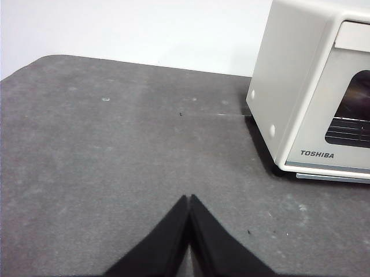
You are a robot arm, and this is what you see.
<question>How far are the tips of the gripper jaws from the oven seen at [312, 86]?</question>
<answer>20.9 centimeters</answer>
